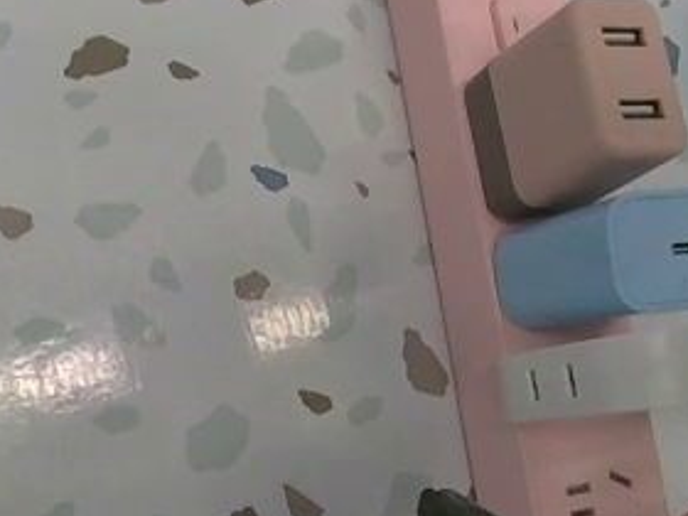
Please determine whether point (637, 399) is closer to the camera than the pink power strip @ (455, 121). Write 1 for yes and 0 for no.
1

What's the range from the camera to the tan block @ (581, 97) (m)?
0.231 metres from the camera.

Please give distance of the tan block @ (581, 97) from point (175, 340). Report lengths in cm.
My estimate is 11.2 centimetres.

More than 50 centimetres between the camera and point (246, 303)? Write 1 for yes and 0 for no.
0

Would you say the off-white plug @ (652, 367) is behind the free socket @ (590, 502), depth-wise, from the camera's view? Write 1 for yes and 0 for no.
0

